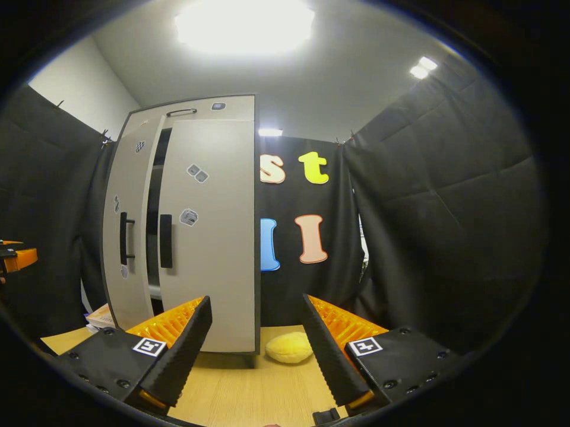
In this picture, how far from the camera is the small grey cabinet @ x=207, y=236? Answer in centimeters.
42.1 cm, roughly.

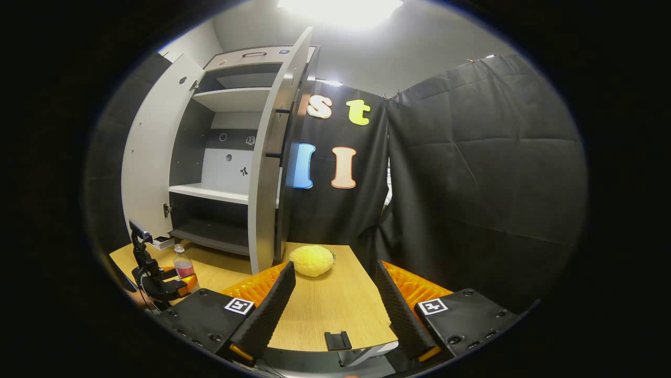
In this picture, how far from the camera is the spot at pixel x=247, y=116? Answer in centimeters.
70.0 cm, roughly.

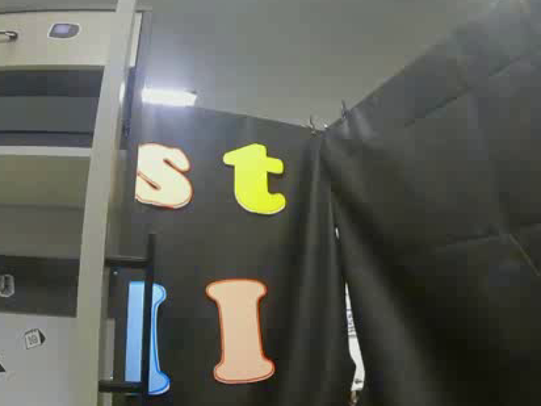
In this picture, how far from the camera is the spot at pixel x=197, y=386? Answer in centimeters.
90.0 cm, roughly.

